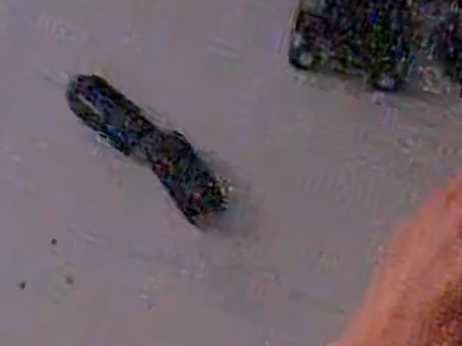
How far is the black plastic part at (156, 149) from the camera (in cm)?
43.5
